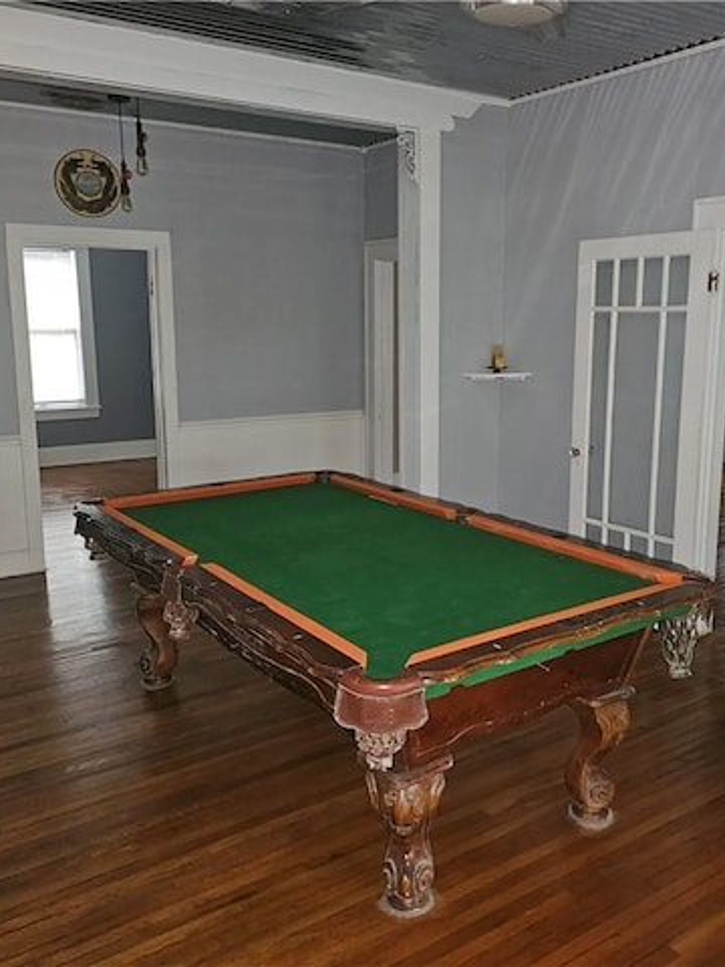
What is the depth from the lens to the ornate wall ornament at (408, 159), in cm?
454.7
